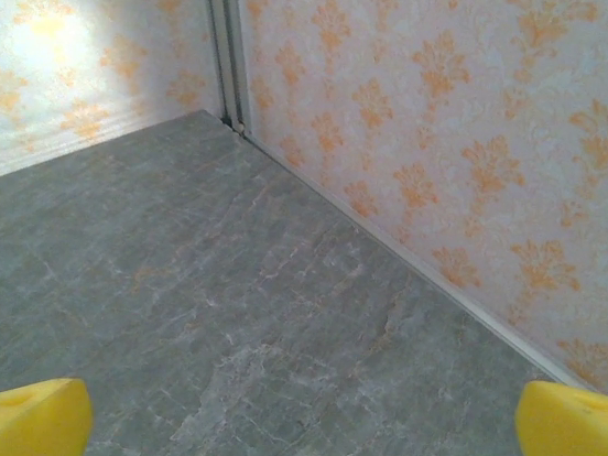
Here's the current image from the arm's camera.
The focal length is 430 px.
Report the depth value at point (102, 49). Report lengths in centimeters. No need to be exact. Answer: Roughly 52cm
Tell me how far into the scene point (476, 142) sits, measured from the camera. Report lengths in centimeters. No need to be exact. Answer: Roughly 36cm
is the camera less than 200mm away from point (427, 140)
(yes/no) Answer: No
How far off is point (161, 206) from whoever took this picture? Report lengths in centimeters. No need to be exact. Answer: Roughly 48cm
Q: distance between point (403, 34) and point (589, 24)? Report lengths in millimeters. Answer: Roughly 150mm
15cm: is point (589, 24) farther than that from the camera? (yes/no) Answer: Yes
